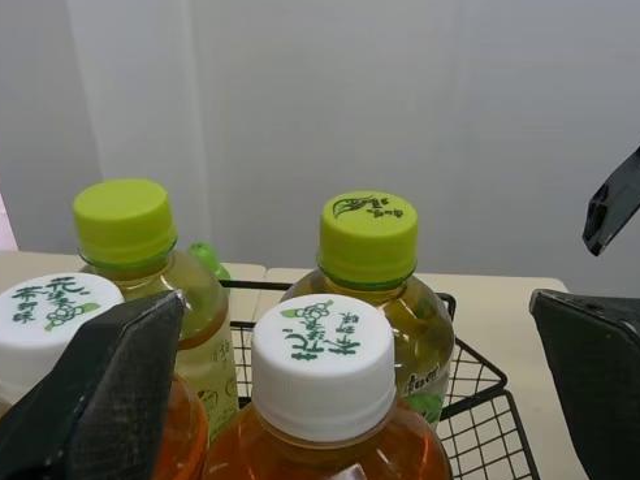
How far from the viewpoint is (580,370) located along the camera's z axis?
0.272 ft

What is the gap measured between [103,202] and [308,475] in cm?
11.1

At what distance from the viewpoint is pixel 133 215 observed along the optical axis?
162 mm

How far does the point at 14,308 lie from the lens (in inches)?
4.47

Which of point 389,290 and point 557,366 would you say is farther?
point 389,290

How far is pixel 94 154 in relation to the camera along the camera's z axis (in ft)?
2.51

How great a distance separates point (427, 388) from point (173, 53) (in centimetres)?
95.2

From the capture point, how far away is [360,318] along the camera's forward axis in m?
0.11

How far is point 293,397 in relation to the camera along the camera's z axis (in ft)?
0.33

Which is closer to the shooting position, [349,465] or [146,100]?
[349,465]

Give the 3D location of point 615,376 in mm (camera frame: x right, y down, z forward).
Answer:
(43, 20, 74)

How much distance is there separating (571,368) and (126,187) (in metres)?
0.15

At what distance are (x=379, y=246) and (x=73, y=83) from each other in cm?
71.2

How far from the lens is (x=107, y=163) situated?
0.79 metres

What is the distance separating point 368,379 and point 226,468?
0.04 m

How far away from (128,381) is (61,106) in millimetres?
779

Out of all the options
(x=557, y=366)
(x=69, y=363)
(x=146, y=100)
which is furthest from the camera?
(x=146, y=100)

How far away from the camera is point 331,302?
4.63 inches

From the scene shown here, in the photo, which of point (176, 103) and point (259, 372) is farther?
point (176, 103)

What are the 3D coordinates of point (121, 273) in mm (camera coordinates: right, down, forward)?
(-66, 11, 168)

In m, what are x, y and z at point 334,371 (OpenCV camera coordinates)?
(0.003, 0.025, 0.098)

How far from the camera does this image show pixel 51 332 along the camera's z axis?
0.11 meters

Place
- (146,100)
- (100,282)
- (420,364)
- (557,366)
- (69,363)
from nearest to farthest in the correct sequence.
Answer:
(69,363)
(557,366)
(100,282)
(420,364)
(146,100)
